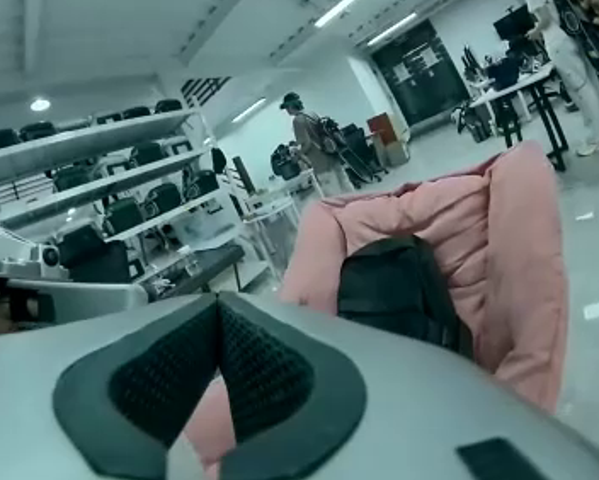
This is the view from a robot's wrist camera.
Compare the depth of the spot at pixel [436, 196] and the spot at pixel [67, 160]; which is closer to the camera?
The spot at pixel [436, 196]
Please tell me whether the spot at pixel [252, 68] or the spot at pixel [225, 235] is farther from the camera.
The spot at pixel [252, 68]
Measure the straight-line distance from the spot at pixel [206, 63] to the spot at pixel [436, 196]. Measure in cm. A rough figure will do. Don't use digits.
Three hundred eighty-two centimetres
